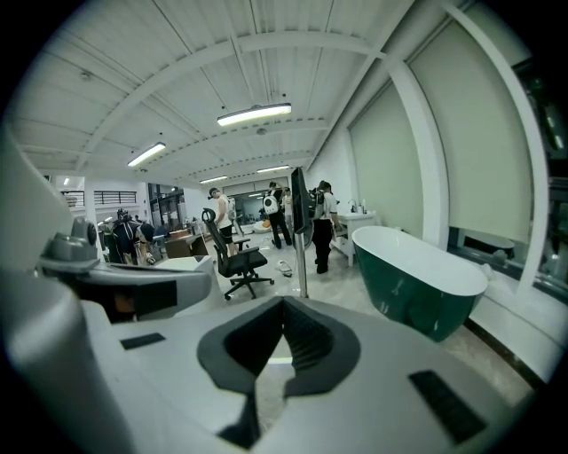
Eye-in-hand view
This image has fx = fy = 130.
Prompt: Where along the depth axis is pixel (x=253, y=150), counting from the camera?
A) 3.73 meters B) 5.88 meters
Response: A)

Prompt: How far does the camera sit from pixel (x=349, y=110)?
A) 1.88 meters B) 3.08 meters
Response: A)

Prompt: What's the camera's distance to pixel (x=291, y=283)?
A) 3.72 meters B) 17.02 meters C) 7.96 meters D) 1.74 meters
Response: D)

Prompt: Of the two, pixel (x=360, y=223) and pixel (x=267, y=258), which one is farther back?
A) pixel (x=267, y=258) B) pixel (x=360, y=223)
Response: A)

